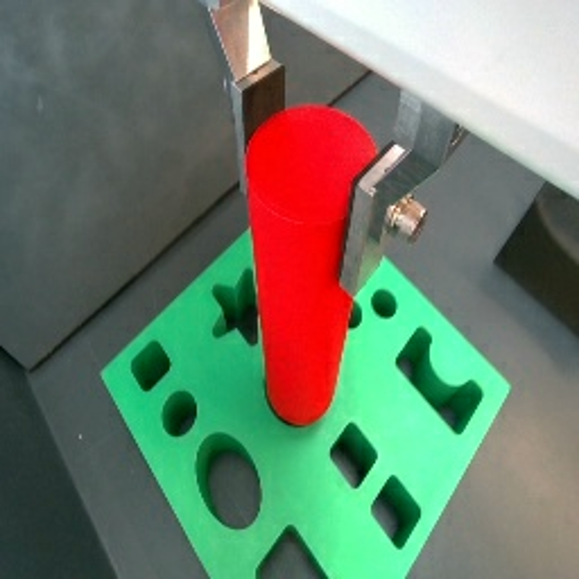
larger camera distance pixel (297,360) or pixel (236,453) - pixel (236,453)
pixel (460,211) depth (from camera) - 40.1 centimetres
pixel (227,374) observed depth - 27.6 centimetres
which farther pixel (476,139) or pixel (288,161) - pixel (476,139)
